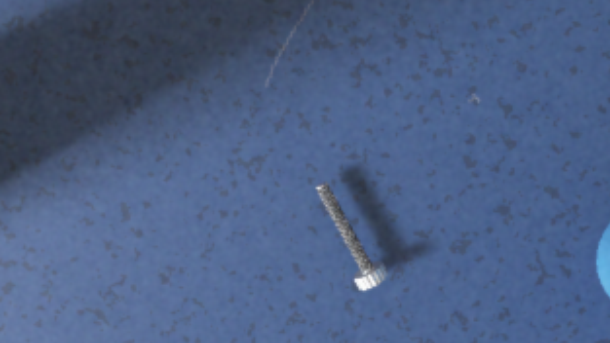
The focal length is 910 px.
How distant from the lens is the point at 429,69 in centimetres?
19.0

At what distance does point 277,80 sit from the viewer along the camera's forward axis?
0.19m

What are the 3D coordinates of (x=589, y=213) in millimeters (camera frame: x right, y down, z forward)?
(62, 9, 196)

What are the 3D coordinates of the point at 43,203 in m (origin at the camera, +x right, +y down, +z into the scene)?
(-0.056, 0.007, 0.200)

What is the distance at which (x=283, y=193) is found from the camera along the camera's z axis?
198 mm

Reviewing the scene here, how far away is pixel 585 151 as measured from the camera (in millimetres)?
193

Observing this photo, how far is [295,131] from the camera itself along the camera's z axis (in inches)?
7.65

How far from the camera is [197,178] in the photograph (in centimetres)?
19.8

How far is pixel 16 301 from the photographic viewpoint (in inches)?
8.11

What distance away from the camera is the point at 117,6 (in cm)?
19.0
